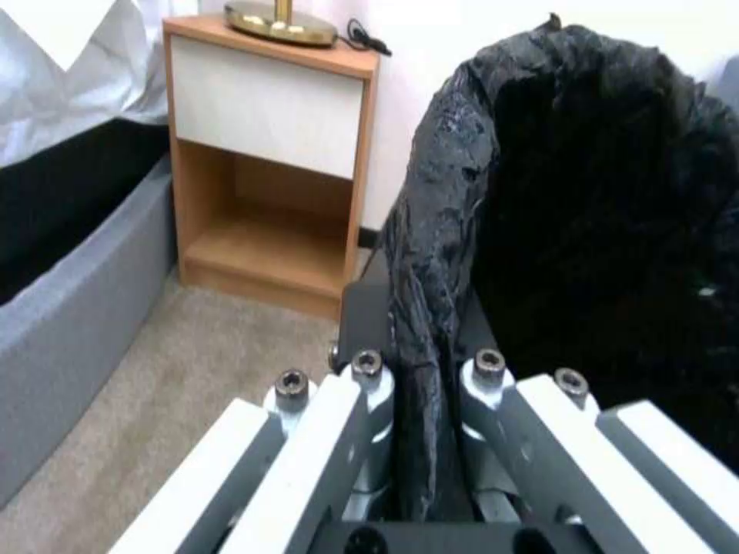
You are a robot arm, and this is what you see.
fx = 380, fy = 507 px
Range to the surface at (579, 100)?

Roughly 0.153 m.

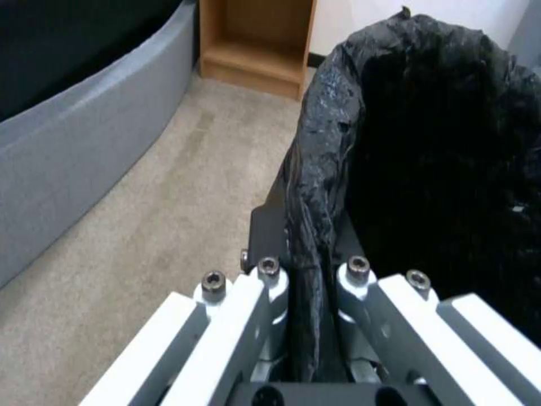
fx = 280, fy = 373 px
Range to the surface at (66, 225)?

Roughly 0.559 m.

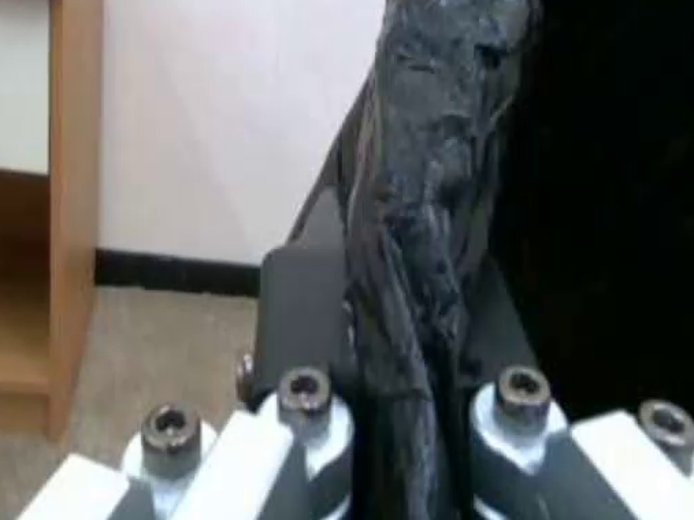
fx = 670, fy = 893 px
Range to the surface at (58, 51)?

Roughly 0.679 m.

